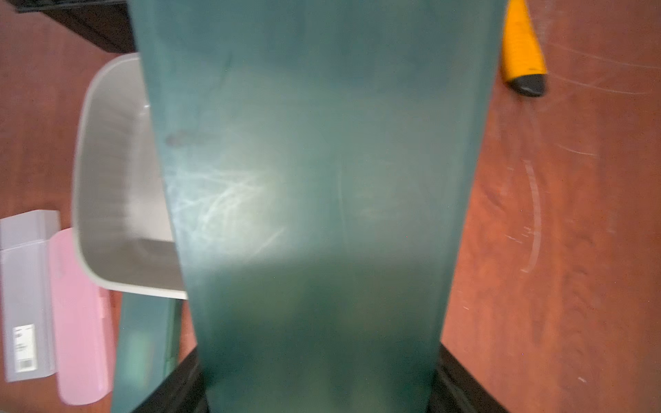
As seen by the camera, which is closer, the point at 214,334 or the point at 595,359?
the point at 214,334

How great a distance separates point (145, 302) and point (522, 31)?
1.772 feet

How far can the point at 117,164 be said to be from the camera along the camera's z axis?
0.320m

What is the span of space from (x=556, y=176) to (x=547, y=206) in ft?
0.112

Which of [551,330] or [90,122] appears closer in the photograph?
[551,330]

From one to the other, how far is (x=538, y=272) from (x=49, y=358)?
0.629 meters

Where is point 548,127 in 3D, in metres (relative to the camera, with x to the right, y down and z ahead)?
(0.266, -0.084, 0.270)

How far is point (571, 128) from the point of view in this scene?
0.877ft

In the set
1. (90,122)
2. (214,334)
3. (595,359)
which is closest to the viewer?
(214,334)

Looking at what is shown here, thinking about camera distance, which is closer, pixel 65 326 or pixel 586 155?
pixel 586 155

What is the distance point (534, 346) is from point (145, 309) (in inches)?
18.12

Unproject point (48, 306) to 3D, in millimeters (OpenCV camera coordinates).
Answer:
(-374, 131, 315)

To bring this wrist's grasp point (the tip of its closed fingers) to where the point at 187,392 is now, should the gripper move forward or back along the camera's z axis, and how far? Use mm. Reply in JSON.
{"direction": "back", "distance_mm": 32}

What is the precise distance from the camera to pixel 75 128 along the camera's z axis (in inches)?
13.49

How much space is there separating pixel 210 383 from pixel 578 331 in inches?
14.72

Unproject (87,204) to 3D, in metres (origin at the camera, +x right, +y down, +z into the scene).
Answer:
(-0.292, 0.001, 0.288)

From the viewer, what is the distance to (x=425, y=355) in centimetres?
6.7

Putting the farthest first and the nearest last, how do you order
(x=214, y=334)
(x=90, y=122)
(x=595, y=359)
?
(x=90, y=122)
(x=595, y=359)
(x=214, y=334)

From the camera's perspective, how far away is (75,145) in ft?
1.117

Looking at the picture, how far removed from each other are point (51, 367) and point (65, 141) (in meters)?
0.295

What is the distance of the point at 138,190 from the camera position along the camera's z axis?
318mm

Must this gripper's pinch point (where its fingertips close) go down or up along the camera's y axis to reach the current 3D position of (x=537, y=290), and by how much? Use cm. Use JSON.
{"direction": "down", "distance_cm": 4.0}

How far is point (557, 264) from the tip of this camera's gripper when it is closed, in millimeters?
312

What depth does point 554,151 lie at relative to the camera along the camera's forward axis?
26.8cm

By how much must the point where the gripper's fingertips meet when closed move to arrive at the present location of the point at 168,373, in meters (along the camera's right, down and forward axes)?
(-0.191, 0.145, 0.191)

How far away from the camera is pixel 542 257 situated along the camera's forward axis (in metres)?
0.262

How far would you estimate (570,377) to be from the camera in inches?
9.89
